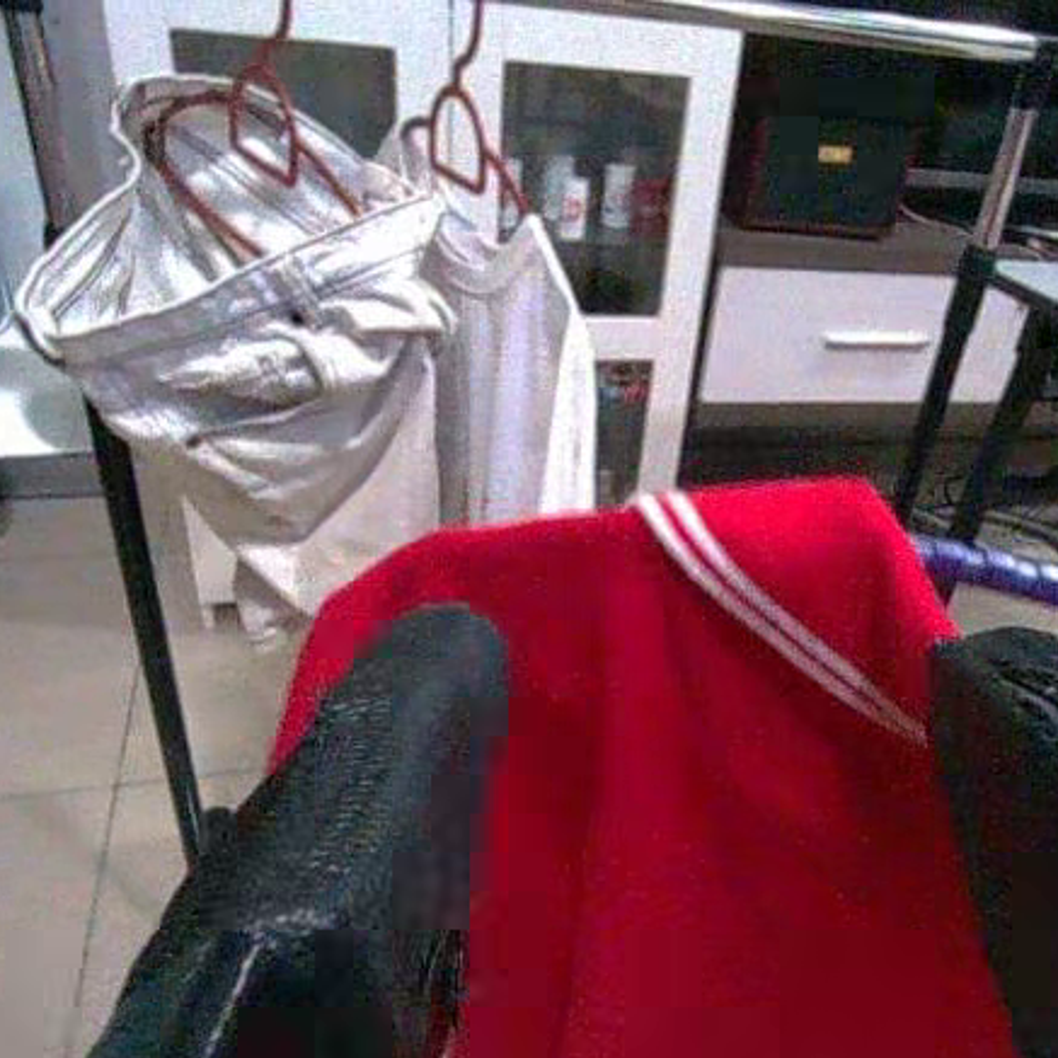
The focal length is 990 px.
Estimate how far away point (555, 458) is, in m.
0.60
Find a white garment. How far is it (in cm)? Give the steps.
Location: (272, 376)
Edges: (115, 430), (427, 196)
Size in pixels = sqrt((427 - 115)^2 + (430 - 196)^2) = 390 px
Physical size: about 22.4 cm
Depth = focal length * physical size / size in pixels = 990 * 22.4 / 390 = 56.9 cm
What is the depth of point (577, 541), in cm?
20.9
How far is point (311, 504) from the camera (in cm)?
62.6
